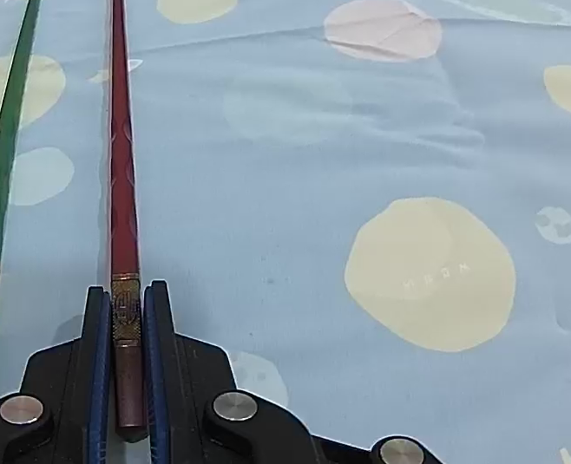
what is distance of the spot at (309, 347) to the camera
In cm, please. 12.5 centimetres
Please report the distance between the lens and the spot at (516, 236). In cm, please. 14.6 centimetres
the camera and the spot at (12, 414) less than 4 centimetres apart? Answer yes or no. no
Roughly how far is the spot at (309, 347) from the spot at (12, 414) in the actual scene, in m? 0.073 metres
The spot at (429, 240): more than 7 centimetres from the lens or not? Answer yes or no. yes
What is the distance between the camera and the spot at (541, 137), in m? 0.170 metres
